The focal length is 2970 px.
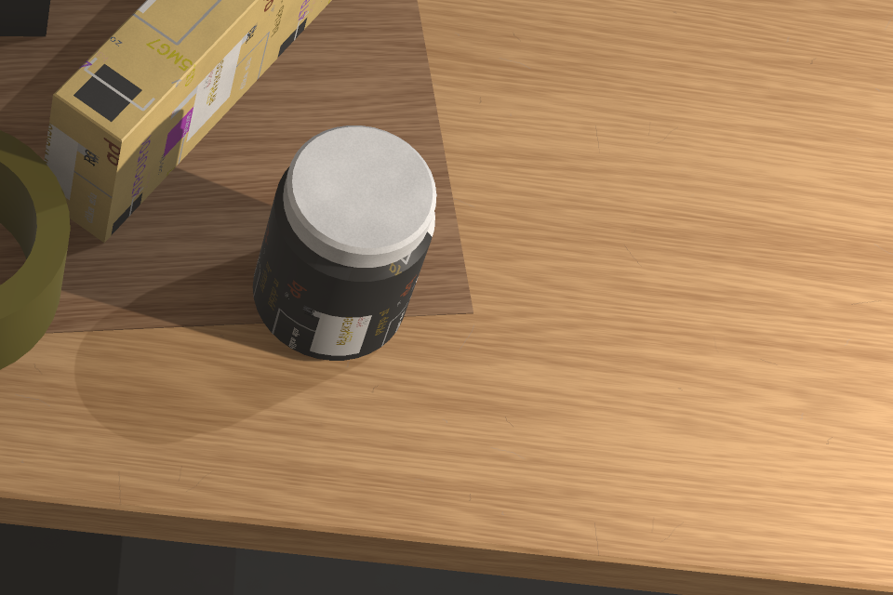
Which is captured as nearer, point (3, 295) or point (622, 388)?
point (3, 295)

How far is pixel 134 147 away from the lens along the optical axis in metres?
1.277

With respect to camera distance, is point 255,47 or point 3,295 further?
point 255,47

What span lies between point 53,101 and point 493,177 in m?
0.226

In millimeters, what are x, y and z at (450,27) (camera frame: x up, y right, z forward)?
(129, 2, 1424)

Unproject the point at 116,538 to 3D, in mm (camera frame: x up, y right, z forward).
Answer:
(-177, -242, 2184)

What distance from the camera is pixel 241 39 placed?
1.321 m

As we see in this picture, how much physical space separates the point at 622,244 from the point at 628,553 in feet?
0.518

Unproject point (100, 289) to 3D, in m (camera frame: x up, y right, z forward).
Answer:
(0.004, -0.153, 1.317)

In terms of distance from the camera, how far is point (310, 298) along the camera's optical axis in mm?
1273

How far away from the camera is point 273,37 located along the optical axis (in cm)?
136.5

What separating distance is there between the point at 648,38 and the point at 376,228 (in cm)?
25.5

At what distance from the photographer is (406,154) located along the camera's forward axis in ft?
4.154

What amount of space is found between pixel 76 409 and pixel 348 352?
0.399 ft

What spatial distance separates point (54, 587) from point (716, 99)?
888 mm

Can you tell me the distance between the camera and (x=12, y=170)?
50.49 inches

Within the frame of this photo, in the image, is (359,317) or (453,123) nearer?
(359,317)

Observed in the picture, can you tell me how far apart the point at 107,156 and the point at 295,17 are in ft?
0.483

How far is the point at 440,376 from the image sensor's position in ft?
4.358

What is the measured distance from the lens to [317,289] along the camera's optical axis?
1.265m

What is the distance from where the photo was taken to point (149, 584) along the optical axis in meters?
2.171
